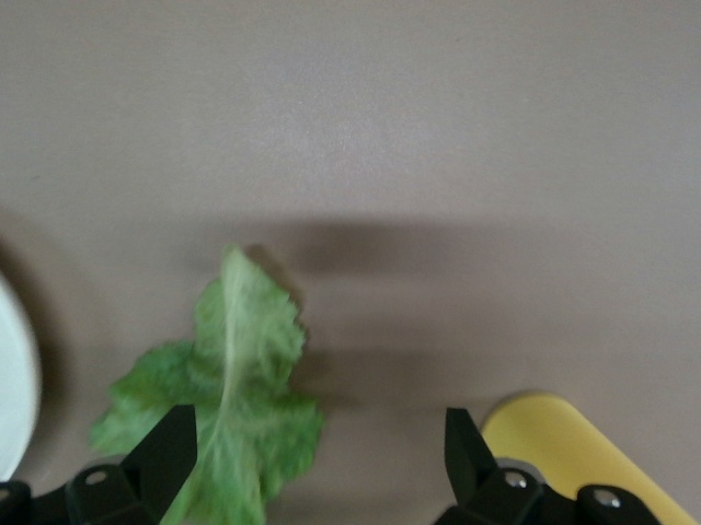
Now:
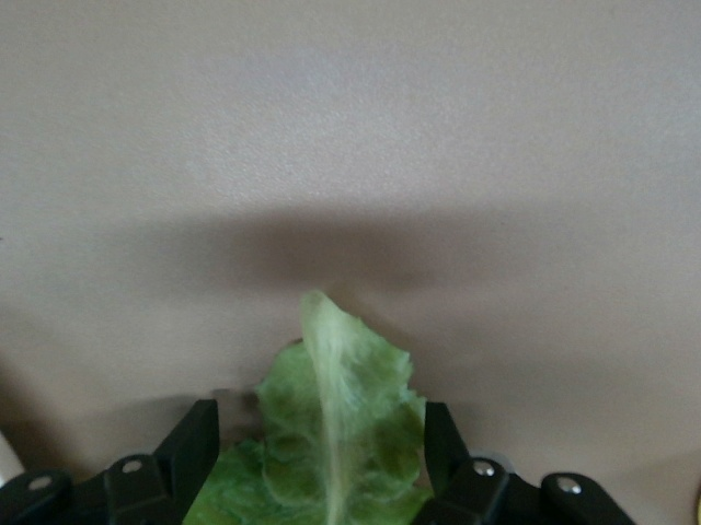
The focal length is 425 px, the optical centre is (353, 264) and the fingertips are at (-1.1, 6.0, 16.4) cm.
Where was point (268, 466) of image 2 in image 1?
[194, 358]
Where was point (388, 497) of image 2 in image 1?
[269, 390]
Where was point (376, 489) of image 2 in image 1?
[260, 382]
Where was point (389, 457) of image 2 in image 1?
[273, 364]
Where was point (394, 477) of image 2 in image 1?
[273, 376]
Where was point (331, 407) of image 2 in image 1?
[230, 318]
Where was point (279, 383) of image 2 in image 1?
[208, 303]
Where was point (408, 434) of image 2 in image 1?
[287, 351]
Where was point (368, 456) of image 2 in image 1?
[257, 359]
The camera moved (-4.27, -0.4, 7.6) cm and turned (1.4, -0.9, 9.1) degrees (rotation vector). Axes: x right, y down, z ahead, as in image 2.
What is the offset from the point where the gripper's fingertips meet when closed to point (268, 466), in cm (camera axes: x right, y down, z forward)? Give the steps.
Match in image 1: (194, 358)
Lens distortion: small
Without the rotation = (194, 358) rotated by (-1.4, 0.9, -9.1) degrees = (218, 392)
Shift in y = 392 - 466 = -74 px
Pixels from centre = 392 - 264 = 128 px
Depth = (focal length * move down - pixels from centre * move ahead) / shift = (425 * (-0.4) - 128 * 7.6) / (-74) = (-170 - 972.8) / (-74) = -1142.8 / (-74) = 15.4 cm
Right of the camera = (x - centre x) * depth / focal length = (268 - 353) * 15.4 / 425 = -3.1 cm
Down from the camera = (y - centre y) * depth / focal length = (466 - 264) * 15.4 / 425 = 7.3 cm
From the fingertips = (right, down, depth) - fingertips = (-3.1, 7.3, 15.4) - (-1.1, 6.0, 16.4) = (-2.0, 1.3, -1.0) cm
Would the fingertips close on that exact spot? maybe
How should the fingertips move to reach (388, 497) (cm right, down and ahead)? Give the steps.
Match in image 1: (269, 390)
Lens distortion: small
Without the rotation = (269, 390) rotated by (-1.4, 0.9, -9.1) degrees = (297, 412)
Shift in x = 297 - 388 = -91 px
Pixels from centre = 297 - 353 = -56 px
Depth = (focal length * move right - pixels from centre * move ahead) / shift = (425 * (-4.27) - (-56) * 7.6) / (-91) = (-1814.75 - (-425.6)) / (-91) = -1389.15 / (-91) = 15.3 cm
Right of the camera = (x - centre x) * depth / focal length = (388 - 353) * 15.3 / 425 = 1.3 cm
Down from the camera = (y - centre y) * depth / focal length = (497 - 264) * 15.3 / 425 = 8.4 cm
From the fingertips = (right, down, depth) - fingertips = (1.3, 8.4, 15.3) - (-1.1, 6.0, 16.4) = (2.4, 2.4, -1.1) cm
Would the fingertips close on that exact spot? no
